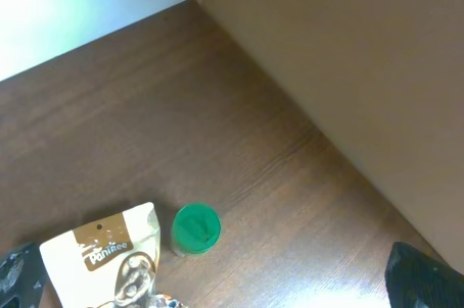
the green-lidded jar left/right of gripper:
Left.
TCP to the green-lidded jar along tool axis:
29.2 cm.
